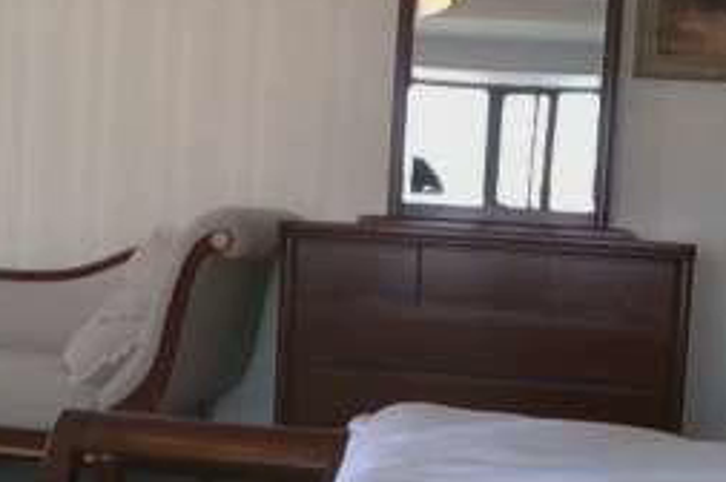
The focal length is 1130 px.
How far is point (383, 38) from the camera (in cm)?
359.3
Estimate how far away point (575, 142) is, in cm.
351.8
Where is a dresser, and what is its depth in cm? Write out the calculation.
Location: (549, 325)
Endpoints: (280, 320), (688, 326)
Apparent size = √((688 - 280)² + (326 - 320)²) = 408 px
True size ≈ 113.3 cm
Depth = focal length × true size / apparent size = 1130 × 113.3 / 408 = 313.8 cm
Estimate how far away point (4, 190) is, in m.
3.739
